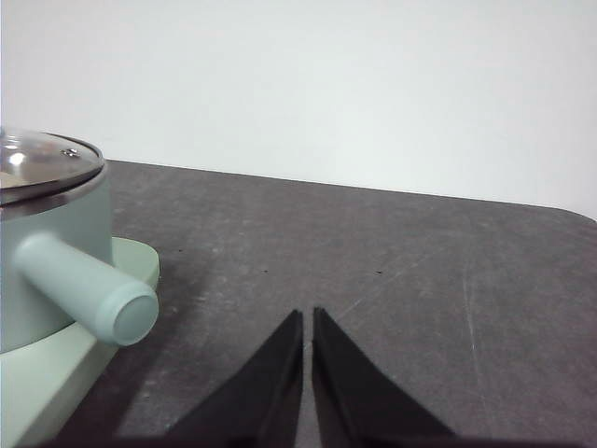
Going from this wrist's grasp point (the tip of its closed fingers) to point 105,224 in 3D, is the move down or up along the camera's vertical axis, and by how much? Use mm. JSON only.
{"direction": "up", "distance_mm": 28}

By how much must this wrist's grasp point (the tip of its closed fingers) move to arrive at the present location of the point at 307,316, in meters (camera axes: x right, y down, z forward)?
(0.000, 0.057, 0.263)

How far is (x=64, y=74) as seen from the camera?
0.699m

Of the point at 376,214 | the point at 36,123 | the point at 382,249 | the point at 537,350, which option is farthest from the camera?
the point at 36,123

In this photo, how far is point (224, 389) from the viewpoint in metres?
0.080

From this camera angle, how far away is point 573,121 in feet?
2.223

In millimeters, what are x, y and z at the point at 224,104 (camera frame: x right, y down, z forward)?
(-136, -198, 703)

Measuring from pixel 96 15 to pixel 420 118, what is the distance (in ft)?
1.764

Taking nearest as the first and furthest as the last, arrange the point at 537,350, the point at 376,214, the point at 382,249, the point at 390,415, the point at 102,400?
the point at 390,415, the point at 102,400, the point at 537,350, the point at 382,249, the point at 376,214

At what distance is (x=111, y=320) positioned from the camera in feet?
0.608

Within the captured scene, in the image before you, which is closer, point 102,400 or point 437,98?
point 102,400

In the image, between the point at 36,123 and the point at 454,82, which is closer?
the point at 454,82

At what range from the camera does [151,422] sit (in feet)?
0.888

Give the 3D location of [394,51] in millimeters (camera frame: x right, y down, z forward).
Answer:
(136, -265, 654)

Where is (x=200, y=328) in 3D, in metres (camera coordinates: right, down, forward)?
(-0.090, 0.090, 0.359)

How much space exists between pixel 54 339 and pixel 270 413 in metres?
0.233

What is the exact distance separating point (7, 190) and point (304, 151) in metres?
0.547

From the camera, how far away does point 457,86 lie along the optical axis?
0.668 meters

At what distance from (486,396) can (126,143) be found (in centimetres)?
67.5

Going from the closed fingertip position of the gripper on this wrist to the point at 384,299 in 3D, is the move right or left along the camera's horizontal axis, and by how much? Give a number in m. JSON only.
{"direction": "right", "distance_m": 0.079}

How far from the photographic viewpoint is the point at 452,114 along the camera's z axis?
2.251 ft

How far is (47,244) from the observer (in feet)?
0.744

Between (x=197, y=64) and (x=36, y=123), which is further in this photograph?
(x=36, y=123)

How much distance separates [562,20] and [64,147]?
68.2 centimetres

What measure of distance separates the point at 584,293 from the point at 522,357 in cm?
17.2

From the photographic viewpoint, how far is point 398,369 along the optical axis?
0.335 m

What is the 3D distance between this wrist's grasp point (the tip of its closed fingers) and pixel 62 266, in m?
0.150
